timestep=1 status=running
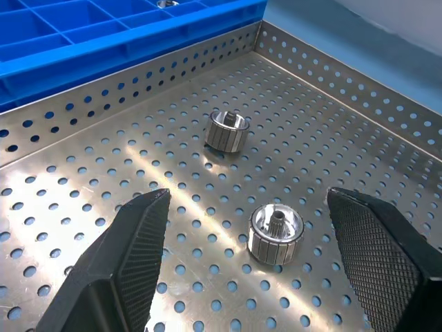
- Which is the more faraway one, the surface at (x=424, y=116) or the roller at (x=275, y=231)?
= surface at (x=424, y=116)
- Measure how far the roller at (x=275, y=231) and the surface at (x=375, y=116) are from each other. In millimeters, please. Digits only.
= 257
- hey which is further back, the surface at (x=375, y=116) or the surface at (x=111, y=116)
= surface at (x=375, y=116)
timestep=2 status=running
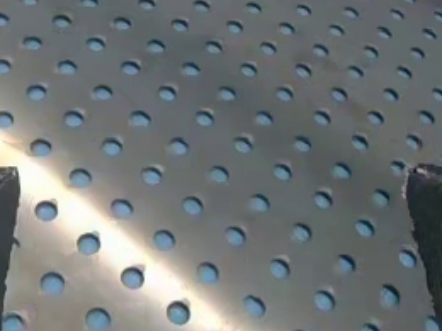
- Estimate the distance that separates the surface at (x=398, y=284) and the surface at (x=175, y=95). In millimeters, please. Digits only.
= 99
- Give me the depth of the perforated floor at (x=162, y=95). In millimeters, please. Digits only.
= 249
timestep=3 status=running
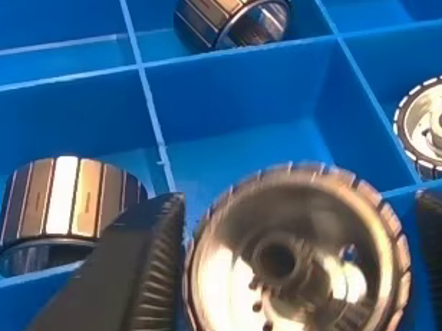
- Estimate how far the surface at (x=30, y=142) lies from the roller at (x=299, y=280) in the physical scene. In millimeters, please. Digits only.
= 90
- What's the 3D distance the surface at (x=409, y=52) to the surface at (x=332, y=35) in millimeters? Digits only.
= 30
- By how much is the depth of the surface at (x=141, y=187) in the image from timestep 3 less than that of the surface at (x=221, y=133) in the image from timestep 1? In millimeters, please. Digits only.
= 108
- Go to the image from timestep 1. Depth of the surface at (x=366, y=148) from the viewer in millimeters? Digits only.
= 318
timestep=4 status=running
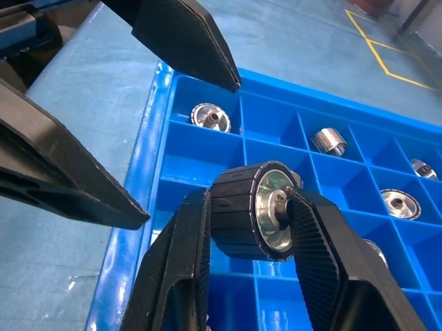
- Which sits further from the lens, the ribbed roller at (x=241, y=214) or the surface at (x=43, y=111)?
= ribbed roller at (x=241, y=214)
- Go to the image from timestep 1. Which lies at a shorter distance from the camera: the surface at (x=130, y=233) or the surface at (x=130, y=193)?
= surface at (x=130, y=233)
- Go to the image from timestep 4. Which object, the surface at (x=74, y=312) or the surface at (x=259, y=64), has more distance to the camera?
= surface at (x=259, y=64)
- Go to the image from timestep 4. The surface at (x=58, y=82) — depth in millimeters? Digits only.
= 246
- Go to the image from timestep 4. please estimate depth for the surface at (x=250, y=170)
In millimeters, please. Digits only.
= 103
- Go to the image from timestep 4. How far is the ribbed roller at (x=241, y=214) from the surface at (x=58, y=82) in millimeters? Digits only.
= 235
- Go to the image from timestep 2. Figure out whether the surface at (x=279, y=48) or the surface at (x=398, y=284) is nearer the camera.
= surface at (x=398, y=284)
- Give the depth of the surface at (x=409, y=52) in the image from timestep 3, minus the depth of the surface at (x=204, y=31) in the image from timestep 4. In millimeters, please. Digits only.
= 69
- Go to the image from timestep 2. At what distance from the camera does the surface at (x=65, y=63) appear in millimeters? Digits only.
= 241
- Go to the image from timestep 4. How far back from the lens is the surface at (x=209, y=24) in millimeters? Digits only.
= 103
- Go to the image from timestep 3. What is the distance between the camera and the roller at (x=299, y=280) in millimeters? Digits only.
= 97
